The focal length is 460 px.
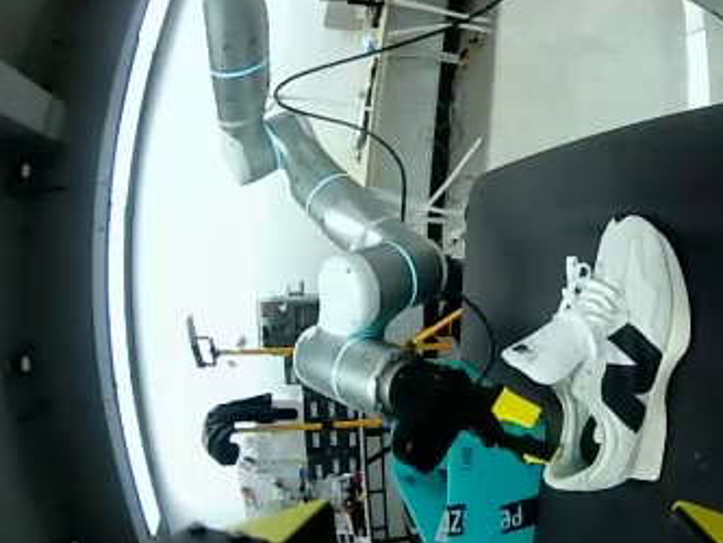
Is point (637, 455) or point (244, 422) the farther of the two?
point (244, 422)

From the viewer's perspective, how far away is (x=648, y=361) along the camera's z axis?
1.177 feet

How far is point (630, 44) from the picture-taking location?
1.437 metres

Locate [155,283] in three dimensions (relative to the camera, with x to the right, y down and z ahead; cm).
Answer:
(-162.2, 2.9, 330.3)

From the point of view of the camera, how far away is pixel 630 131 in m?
0.450

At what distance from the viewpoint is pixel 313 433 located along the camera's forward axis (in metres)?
3.050

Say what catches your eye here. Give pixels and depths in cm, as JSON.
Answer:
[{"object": "teal shoebox", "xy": [483, 502], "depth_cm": 59.8}, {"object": "sneaker", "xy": [617, 372], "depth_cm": 36.8}]

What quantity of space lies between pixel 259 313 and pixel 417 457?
2.841 m

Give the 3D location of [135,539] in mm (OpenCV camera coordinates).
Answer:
(-2085, 2019, 3025)

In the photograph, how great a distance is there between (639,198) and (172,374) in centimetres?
353.7

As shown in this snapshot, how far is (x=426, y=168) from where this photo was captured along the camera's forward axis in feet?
12.050

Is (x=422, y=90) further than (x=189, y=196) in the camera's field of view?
Yes

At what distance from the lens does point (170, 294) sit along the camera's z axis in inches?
130.87

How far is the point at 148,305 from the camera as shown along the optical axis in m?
3.304

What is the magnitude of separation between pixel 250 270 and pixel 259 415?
43.32 inches

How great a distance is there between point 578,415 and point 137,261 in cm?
349.7

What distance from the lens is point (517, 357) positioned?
0.394m

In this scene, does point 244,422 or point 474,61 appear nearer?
point 244,422
